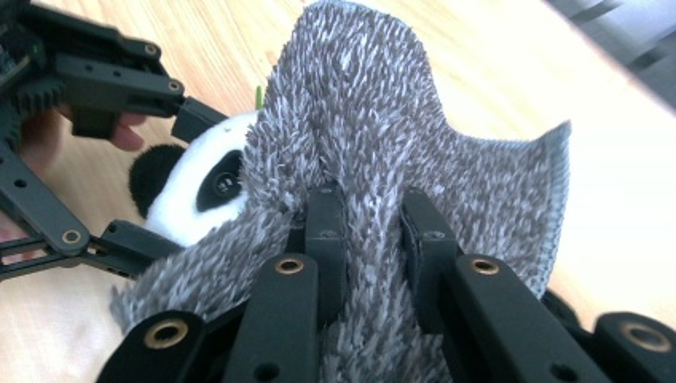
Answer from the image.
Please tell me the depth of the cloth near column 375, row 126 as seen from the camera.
From the lens, the cloth near column 375, row 126 is about 9.6 centimeters away.

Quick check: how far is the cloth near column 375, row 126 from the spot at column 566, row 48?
Between the cloth near column 375, row 126 and the spot at column 566, row 48, the distance is 29.2 centimeters.

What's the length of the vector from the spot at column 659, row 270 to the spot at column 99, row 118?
A straight line from the spot at column 659, row 270 to the spot at column 99, row 118 would be 34.2 centimeters long.

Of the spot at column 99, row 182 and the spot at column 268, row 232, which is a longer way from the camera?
As for the spot at column 99, row 182 and the spot at column 268, row 232, the farther away is the spot at column 99, row 182.

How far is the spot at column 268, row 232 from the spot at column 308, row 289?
In the real scene, the spot at column 268, row 232 and the spot at column 308, row 289 are separated by 3.1 centimeters, point to point.

